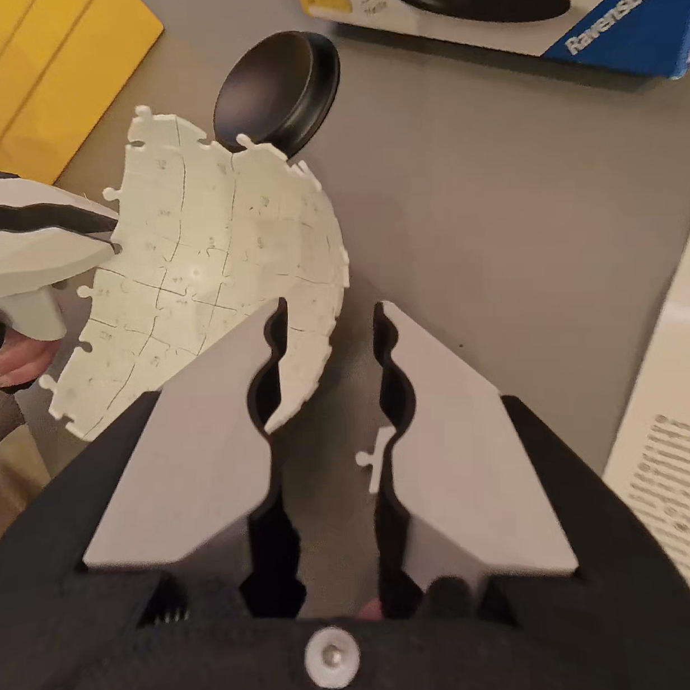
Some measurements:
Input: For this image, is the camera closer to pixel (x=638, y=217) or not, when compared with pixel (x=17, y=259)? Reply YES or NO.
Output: YES
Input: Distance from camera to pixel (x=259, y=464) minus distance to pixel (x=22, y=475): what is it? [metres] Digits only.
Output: -0.248
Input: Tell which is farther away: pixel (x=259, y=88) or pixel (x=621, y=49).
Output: pixel (x=259, y=88)
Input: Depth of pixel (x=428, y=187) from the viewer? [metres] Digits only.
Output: 0.202
